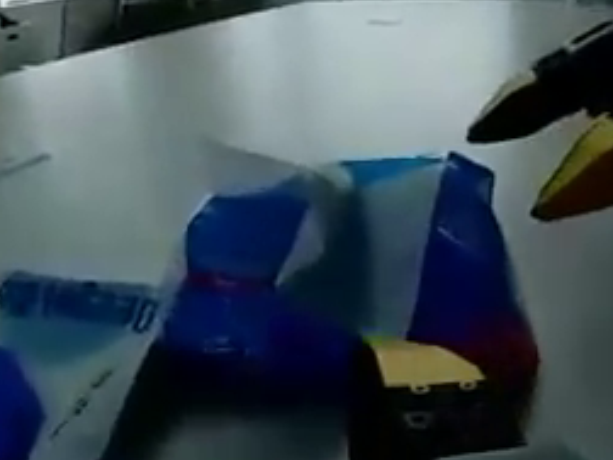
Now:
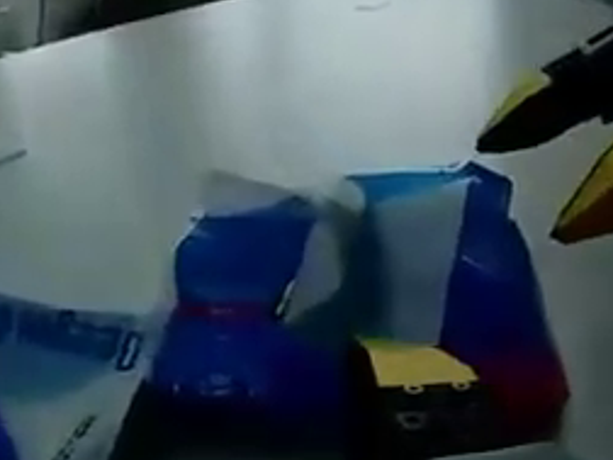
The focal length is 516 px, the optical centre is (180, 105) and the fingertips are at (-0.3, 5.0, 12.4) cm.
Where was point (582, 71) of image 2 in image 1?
[567, 69]
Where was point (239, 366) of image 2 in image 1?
[239, 328]
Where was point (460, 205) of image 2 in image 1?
[436, 186]
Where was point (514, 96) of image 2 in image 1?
[501, 91]
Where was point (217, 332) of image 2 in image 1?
[221, 297]
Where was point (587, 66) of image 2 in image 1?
[571, 64]
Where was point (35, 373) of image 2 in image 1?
[56, 340]
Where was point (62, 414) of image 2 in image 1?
[80, 372]
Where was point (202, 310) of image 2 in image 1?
[208, 280]
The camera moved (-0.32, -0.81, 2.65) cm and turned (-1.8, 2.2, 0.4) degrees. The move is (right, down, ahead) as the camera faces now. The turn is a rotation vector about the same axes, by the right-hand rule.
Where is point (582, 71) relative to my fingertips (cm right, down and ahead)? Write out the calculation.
Same point in image 1: (567, 69)
Lens distortion: too large to triangulate
Depth ≈ 18.1 cm
Right of the camera ≈ 18.3 cm
Down from the camera ≈ -1.5 cm
From the fingertips = (right, down, depth) − fingertips = (18.3, -1.5, 18.1) − (-0.3, 5.0, 12.4) = (18.6, -6.5, 5.7) cm
If I closed now, would that point be between the fingertips? no
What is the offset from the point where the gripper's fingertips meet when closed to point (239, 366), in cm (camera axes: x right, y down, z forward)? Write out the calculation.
Same point in image 1: (239, 328)
Lens distortion: too large to triangulate
Depth ≈ 14.2 cm
Right of the camera ≈ 1.8 cm
Down from the camera ≈ 7.9 cm
From the fingertips = (right, down, depth) − fingertips = (1.8, 7.9, 14.2) − (-0.3, 5.0, 12.4) = (2.1, 2.9, 1.8) cm
If I closed now, would that point be between the fingertips? no
